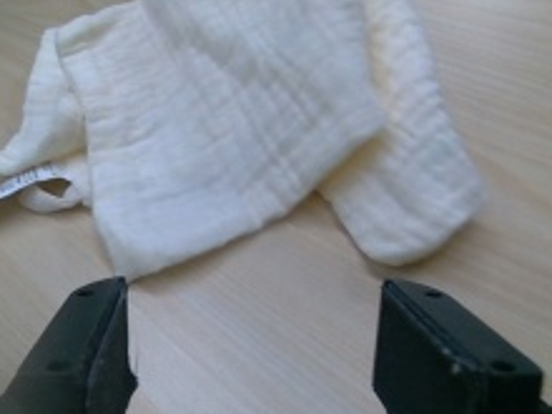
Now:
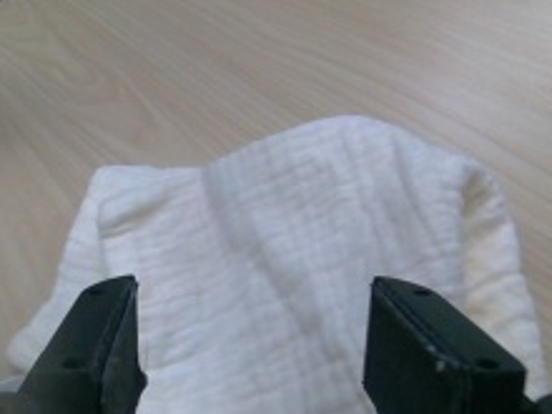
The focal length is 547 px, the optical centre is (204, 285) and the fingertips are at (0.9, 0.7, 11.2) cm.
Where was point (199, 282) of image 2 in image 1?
[151, 79]
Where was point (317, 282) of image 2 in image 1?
[250, 38]
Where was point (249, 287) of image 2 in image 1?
[194, 67]
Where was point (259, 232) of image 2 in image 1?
[196, 18]
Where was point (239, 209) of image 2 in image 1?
[177, 6]
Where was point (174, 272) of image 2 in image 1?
[128, 74]
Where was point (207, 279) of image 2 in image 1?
[157, 76]
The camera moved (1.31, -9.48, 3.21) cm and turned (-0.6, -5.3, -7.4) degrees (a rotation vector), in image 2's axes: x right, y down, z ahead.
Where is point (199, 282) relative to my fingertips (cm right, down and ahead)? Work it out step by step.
In image 1: (151, 79)
Lens distortion: small
Corrected for the turn = (151, 79) rotated by (0.6, 5.3, 7.4) degrees = (229, 71)
Disparity in y = 71 − 282 = -211 px
Pixels from centre = 71 − 285 = -214 px
Depth = (focal length × move down − pixels from centre × move ahead) / disparity = (547 × (-9.48) − (-214) × 3.21) / (-211) = (-5185.56 − (-686.94)) / (-211) = -4498.62 / (-211) = 21.3 cm
Right of the camera = (x − centre x) × depth / focal length = (199 − 204) × 21.3 / 547 = -0.2 cm
Down from the camera = (y − centre y) × depth / focal length = (282 − 285) × 21.3 / 547 = -0.1 cm
Offset = (right, down, depth) − fingertips = (-0.2, -0.1, 21.3) − (0.9, 0.7, 11.2) = (-1.1, -0.8, 10.1) cm
If I closed now, would that point be between the fingertips? no
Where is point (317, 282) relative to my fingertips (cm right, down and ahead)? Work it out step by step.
In image 1: (250, 38)
Lens distortion: small
Corrected for the turn = (250, 38) rotated by (0.6, 5.3, 7.4) degrees = (334, 39)
Disparity in y = 39 − 282 = -243 px
Pixels from centre = 39 − 285 = -246 px
Depth = (focal length × move down − pixels from centre × move ahead) / disparity = (547 × (-9.48) − (-246) × 3.21) / (-243) = (-5185.56 − (-789.66)) / (-243) = -4395.9 / (-243) = 18.1 cm
Right of the camera = (x − centre x) × depth / focal length = (317 − 204) × 18.1 / 547 = 3.7 cm
Down from the camera = (y − centre y) × depth / focal length = (282 − 285) × 18.1 / 547 = -0.1 cm
Offset = (right, down, depth) − fingertips = (3.7, -0.1, 18.1) − (0.9, 0.7, 11.2) = (2.8, -0.8, 6.9) cm
If I closed now, would that point be between the fingertips? no
